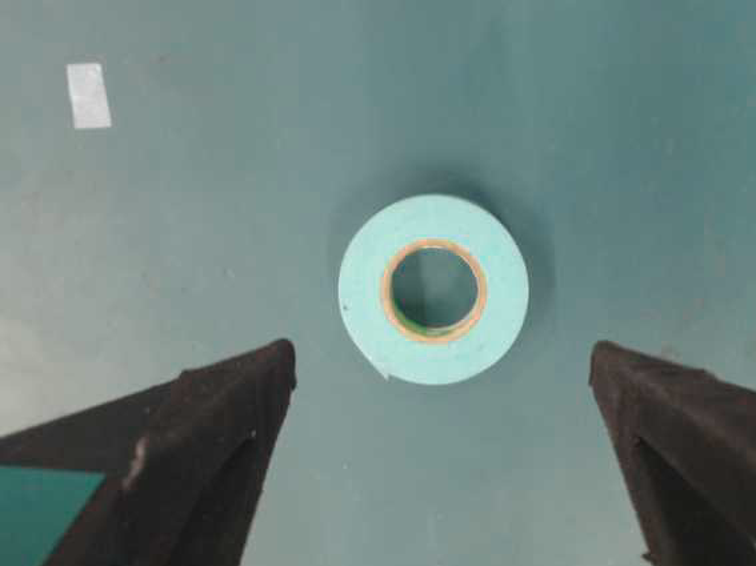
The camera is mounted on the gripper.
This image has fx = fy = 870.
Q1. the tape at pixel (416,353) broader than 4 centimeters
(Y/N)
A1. Y.

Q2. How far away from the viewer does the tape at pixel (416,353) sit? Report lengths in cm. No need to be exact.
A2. 24 centimeters.

